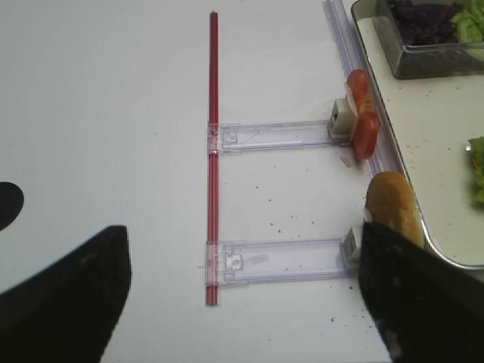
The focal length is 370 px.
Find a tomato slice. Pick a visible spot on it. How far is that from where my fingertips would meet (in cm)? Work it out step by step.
Where the fingertips would meet: pixel (246, 249), depth ≈ 12.1 cm
Tomato slice: pixel (365, 135), depth ≈ 34.3 cm
Ahead = object depth - fingertip depth = 34.3 - 12.1 = 22.2 cm
Right of the fingertips ≈ 11.2 cm
Down from the fingertips ≈ -5.4 cm
Straight-line distance = √(ahead² + right² + down²) = √(22.2² + 11.2² + (-5.4)²) = 25.4 cm
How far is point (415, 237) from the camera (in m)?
0.246
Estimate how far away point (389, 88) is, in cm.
43.7
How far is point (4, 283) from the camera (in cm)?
33.4
